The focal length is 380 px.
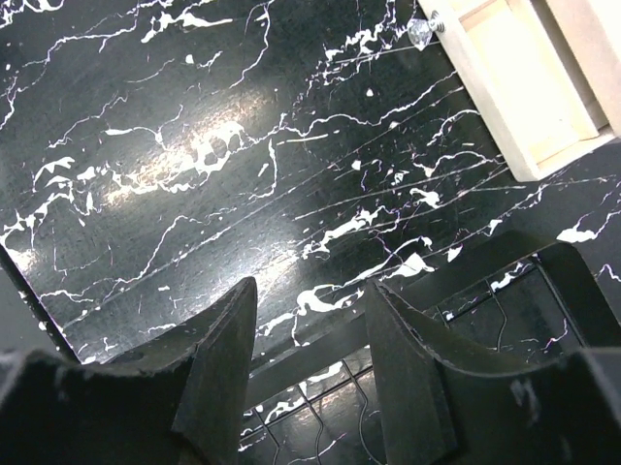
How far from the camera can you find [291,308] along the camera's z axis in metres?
0.28

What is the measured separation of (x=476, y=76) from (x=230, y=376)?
0.724ft

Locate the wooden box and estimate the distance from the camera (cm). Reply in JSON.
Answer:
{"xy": [524, 87], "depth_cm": 24.1}

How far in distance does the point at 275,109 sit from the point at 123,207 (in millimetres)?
131

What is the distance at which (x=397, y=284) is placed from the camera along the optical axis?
26.8 centimetres

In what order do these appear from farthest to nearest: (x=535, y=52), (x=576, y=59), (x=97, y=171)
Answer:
(x=97, y=171), (x=535, y=52), (x=576, y=59)

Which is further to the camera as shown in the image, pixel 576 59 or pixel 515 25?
pixel 515 25

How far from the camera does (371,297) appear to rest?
5.37 inches

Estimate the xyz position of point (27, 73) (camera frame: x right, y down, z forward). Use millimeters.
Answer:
(-205, -117, 269)

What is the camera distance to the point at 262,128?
0.862ft

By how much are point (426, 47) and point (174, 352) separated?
25.0cm

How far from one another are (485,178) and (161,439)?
252 mm

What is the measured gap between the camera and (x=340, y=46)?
25.4 cm

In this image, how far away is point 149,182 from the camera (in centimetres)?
27.2

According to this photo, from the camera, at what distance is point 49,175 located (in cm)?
27.6

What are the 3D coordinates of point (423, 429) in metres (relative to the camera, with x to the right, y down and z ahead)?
(0.021, 0.037, 0.072)

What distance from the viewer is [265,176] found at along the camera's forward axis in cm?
26.6

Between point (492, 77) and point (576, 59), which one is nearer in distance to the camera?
point (576, 59)
